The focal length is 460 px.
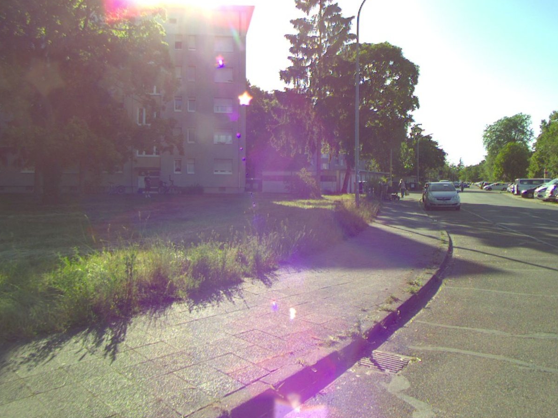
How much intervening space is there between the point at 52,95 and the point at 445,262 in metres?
25.6

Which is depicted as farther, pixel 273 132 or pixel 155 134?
pixel 273 132

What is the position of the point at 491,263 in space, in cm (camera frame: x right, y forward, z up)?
(402, 916, -99)

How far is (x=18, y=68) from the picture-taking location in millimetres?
18550

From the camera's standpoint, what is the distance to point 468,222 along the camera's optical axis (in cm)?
1758

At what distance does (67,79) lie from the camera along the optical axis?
17758mm

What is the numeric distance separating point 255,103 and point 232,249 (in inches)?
1972

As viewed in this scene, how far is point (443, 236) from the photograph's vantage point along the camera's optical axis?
12.9m

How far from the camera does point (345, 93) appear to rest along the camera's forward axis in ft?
112

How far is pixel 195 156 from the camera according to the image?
40203mm

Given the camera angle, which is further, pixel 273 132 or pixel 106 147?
pixel 273 132

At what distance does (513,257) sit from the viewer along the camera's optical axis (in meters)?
9.69

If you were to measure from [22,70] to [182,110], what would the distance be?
21505mm

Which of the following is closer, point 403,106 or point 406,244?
point 406,244

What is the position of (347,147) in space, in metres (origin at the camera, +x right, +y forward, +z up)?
(5.00, 34.02, 4.38)

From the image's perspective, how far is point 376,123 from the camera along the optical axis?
3787 cm

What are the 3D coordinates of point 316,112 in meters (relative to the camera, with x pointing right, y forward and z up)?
(2.76, 34.41, 6.97)

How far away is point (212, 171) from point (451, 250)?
31676mm

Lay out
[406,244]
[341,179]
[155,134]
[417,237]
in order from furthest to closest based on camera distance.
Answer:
1. [341,179]
2. [155,134]
3. [417,237]
4. [406,244]

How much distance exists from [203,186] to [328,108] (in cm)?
1355

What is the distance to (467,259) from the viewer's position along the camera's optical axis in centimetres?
959

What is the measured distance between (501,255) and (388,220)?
289 inches

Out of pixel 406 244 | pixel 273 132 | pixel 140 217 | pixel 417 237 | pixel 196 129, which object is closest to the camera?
pixel 406 244
